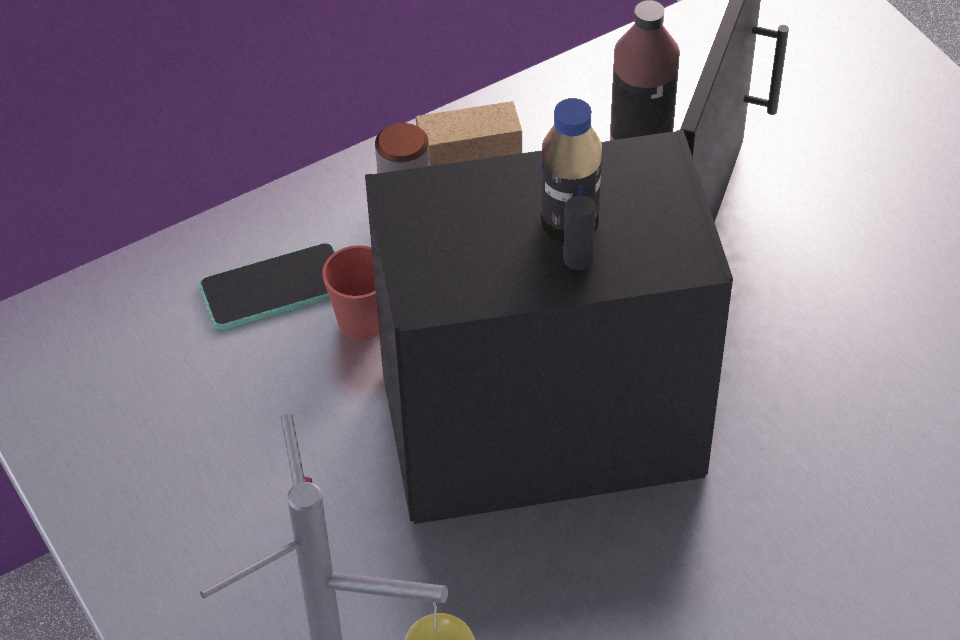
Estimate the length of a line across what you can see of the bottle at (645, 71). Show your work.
True size ~ 6.5 cm
Endpoints: (613, 69), (677, 73)
Size in the image = sqrt((677 - 613)**2 + (73 - 69)**2) = 64 px
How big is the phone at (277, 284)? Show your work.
True size ~ 12.1 cm
Endpoints: (206, 305), (321, 272)
Size in the image = sqrt((321 - 206)**2 + (305 - 272)**2) = 120 px
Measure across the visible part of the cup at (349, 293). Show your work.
True size ~ 9.1 cm
Endpoints: (345, 247), (354, 339)
Size in the image = sqrt((354 - 345)**2 + (339 - 247)**2) = 92 px
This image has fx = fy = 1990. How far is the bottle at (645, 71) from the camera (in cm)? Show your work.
Depth = focal length * true size / size in the image = 1990 * 6.5 / 64 = 202.1 cm
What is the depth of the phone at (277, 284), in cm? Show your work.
Depth = focal length * true size / size in the image = 1990 * 12.1 / 120 = 200.7 cm
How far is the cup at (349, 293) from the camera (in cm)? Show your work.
Depth = focal length * true size / size in the image = 1990 * 9.1 / 92 = 196.8 cm
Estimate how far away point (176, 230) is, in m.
2.064
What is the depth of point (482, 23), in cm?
254.6
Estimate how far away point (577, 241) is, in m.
1.619
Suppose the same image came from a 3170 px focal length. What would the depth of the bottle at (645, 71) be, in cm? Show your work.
Depth = focal length * true size / size in the image = 3170 * 6.5 / 64 = 322.0 cm
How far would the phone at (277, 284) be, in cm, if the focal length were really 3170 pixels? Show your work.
Depth = focal length * true size / size in the image = 3170 * 12.1 / 120 = 319.6 cm
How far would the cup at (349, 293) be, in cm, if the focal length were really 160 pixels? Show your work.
Depth = focal length * true size / size in the image = 160 * 9.1 / 92 = 15.8 cm
